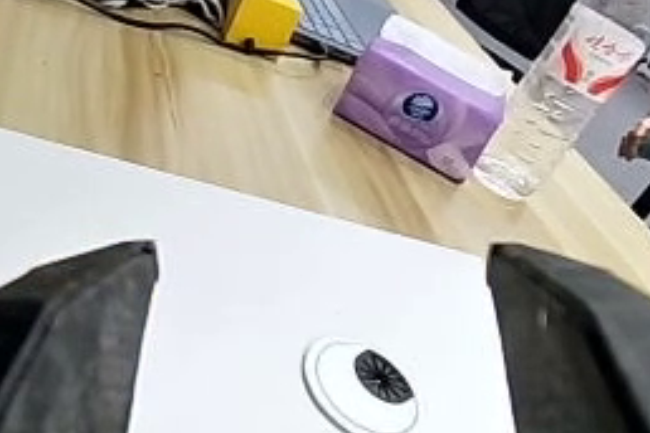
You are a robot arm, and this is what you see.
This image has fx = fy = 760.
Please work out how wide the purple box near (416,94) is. 12.0 centimetres.
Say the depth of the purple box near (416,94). 59.2 centimetres.
